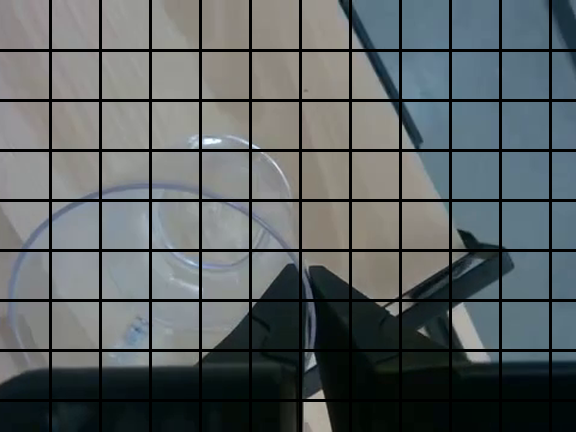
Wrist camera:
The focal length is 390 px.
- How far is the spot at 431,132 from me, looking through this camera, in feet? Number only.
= 4.1
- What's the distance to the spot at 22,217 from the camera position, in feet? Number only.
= 0.6
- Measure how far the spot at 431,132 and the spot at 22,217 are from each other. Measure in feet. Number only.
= 4.0
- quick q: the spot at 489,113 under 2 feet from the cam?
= nope
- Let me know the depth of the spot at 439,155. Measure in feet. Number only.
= 4.1
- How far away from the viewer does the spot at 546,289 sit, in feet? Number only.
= 4.4
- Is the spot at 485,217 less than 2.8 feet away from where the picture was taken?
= nope
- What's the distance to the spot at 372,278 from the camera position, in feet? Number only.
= 0.7
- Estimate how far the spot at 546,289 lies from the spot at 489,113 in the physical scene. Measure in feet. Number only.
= 2.1
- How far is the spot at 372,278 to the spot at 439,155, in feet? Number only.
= 3.8
